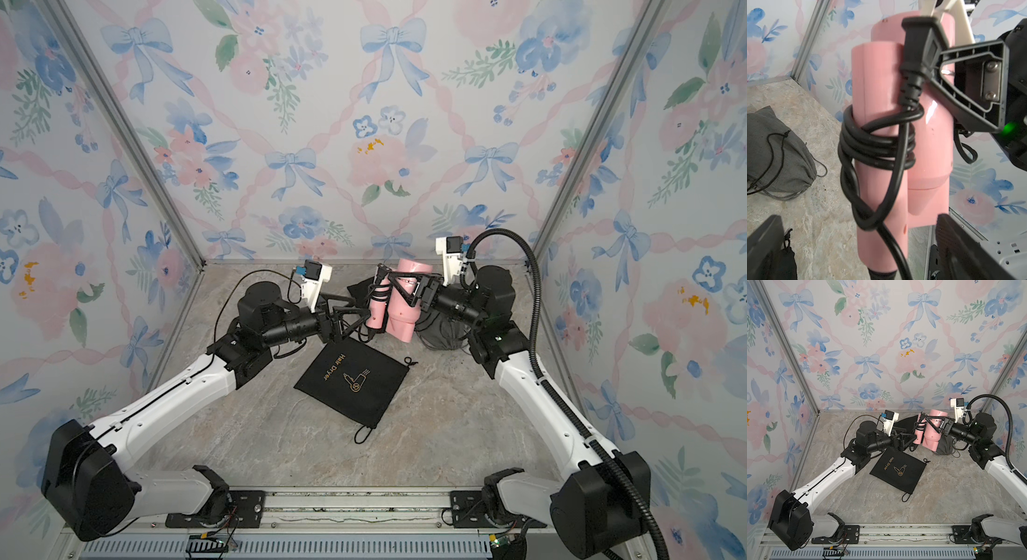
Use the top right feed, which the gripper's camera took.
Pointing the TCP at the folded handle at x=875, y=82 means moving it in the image up.
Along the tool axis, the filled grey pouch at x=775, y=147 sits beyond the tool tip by 28.0 centimeters.
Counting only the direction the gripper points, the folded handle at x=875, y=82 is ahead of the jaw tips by 3.4 centimeters.
